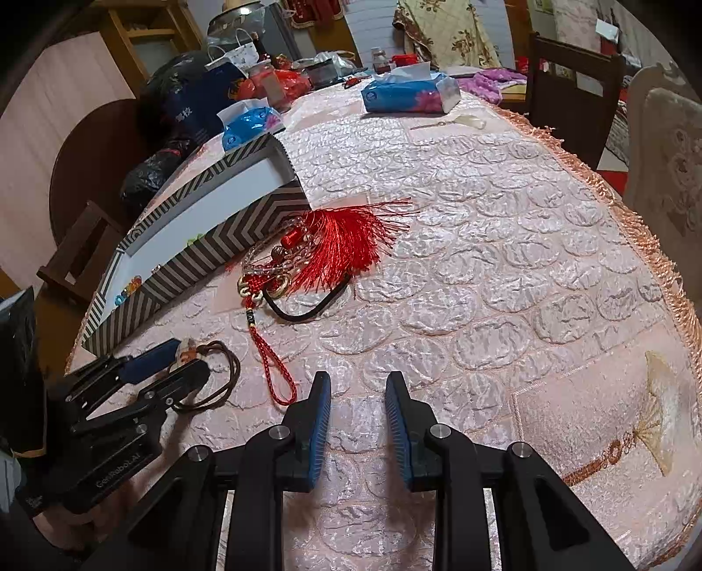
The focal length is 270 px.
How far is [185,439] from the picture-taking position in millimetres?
143

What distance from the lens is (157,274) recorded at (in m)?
0.20

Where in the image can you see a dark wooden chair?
(570,88)

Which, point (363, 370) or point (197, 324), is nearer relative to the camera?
point (363, 370)

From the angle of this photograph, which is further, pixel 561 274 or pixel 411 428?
pixel 561 274

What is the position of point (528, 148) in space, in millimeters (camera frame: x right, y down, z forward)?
(185, -172, 202)

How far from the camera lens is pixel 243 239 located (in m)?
0.22

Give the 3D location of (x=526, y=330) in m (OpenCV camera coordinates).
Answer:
(0.090, 0.009, 0.120)

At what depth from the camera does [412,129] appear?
0.923ft

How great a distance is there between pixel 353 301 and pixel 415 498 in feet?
0.37

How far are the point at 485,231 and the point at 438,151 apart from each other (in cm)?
13.2

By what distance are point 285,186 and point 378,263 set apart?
0.10m

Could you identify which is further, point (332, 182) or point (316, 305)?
point (332, 182)

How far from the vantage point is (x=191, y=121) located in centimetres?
63.0

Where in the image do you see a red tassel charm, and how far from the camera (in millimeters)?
(337,241), 188 millimeters

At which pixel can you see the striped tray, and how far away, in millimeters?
(219, 246), 210 millimeters

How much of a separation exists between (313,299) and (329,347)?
0.04 m

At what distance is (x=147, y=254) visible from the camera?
0.33 metres

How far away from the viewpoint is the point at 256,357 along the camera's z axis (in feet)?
0.53

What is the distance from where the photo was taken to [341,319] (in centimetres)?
15.8
